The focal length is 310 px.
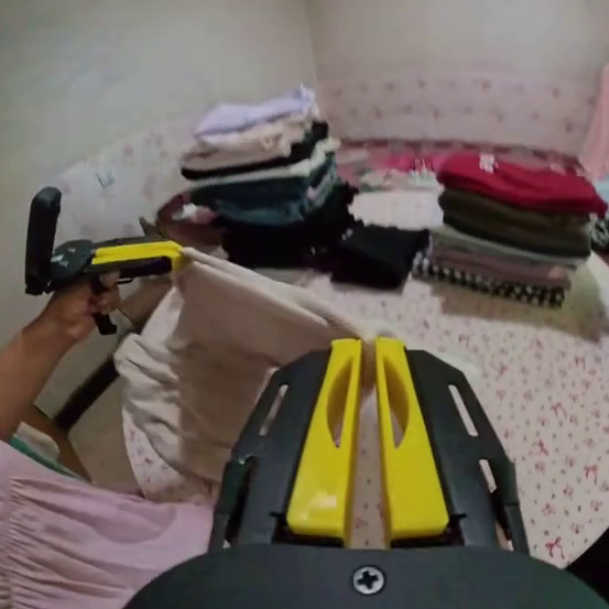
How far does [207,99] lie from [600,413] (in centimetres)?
353.5

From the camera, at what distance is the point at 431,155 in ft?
8.569

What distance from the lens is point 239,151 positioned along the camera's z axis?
96.5 cm

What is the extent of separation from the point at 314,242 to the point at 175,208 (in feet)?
7.466

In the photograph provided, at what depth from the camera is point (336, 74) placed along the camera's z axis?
341.0 centimetres

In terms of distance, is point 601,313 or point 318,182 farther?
point 318,182

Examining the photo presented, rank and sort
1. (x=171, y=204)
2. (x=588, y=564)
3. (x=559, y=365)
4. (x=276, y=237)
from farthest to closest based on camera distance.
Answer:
1. (x=171, y=204)
2. (x=276, y=237)
3. (x=559, y=365)
4. (x=588, y=564)

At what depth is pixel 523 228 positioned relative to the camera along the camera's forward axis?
688 millimetres

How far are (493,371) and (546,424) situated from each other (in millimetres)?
182

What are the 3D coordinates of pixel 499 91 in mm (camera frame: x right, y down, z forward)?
(1894, -2351, 2457)

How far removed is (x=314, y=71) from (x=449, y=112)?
182.2 cm

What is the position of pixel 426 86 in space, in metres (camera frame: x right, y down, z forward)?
(1.234, -2.518, 2.890)

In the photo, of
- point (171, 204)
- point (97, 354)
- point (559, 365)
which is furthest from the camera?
point (171, 204)

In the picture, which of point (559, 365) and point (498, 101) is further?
point (498, 101)

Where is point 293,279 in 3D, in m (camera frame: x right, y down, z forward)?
(-0.041, -0.093, 1.135)

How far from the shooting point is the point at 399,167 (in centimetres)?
236.0

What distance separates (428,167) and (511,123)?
167.0cm

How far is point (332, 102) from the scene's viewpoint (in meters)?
3.686

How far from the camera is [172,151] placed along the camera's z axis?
8.591ft

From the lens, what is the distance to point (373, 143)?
3392 mm

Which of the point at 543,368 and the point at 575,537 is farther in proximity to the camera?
the point at 543,368

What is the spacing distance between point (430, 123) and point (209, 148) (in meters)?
3.178

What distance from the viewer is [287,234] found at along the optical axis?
1.139 m
